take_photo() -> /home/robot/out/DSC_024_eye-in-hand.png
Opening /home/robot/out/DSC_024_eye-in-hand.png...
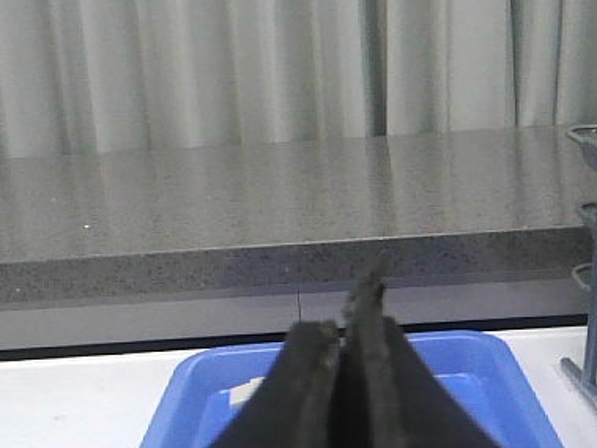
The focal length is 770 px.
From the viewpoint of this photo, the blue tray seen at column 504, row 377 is 55.5 cm away.
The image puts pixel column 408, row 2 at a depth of 116.5 cm.
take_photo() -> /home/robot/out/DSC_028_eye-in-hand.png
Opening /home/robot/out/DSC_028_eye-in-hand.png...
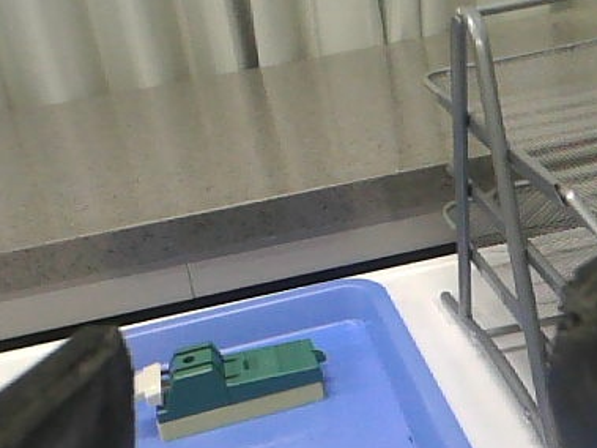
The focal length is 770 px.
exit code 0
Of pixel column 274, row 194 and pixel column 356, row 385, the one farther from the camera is pixel column 274, row 194.
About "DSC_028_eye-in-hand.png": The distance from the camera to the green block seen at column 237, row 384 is 54.8 cm.
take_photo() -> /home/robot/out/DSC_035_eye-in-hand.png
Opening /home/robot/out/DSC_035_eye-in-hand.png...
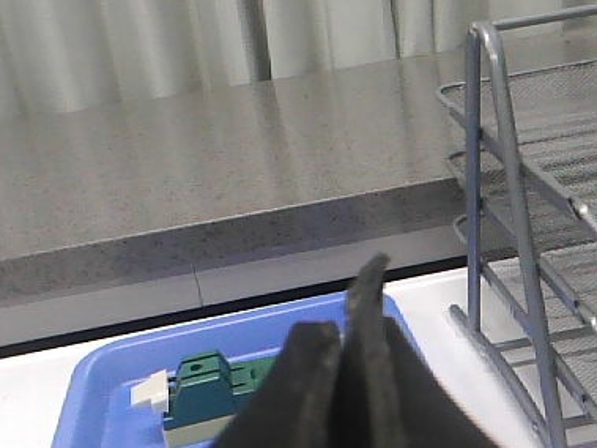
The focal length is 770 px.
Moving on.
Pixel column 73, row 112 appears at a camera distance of 119.7 cm.
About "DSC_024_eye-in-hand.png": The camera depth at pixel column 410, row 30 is 117.6 cm.
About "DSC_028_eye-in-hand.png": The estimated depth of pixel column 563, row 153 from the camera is 51.0 cm.
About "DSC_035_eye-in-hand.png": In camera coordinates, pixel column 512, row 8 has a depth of 121.9 cm.
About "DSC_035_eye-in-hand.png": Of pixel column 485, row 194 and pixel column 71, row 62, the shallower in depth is pixel column 485, row 194.
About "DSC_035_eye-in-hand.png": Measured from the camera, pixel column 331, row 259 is 73.4 cm away.
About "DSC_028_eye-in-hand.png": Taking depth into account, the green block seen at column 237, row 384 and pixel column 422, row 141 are 33.9 cm apart.
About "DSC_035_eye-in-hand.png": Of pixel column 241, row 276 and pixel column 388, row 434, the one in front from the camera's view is pixel column 388, row 434.
